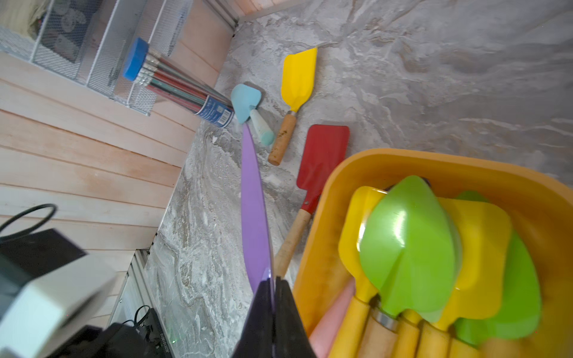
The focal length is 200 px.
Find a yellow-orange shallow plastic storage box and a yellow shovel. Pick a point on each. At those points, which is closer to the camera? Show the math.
Yellow-orange shallow plastic storage box: at (454, 177), depth ≈ 16.3 cm
Yellow shovel: at (299, 67), depth ≈ 33.6 cm
Compare the depths: 16.3 < 33.6
Closer: yellow-orange shallow plastic storage box
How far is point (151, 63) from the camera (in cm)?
33.5
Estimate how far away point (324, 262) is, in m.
0.22
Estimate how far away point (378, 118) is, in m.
0.25
